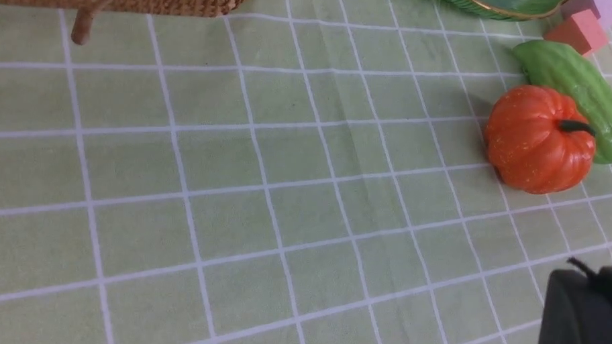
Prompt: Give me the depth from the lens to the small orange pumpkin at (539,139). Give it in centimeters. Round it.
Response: Looks like 41 centimeters.

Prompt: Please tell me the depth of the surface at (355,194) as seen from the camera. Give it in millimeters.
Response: The surface at (355,194) sits about 379 millimeters away.

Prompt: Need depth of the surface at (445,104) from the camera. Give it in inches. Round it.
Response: It's roughly 18 inches from the lens.

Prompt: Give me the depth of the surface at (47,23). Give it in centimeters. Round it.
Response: Maybe 33 centimeters.

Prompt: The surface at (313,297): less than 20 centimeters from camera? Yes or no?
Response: no

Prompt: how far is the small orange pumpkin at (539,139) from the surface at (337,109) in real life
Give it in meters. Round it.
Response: 0.15 meters or so.

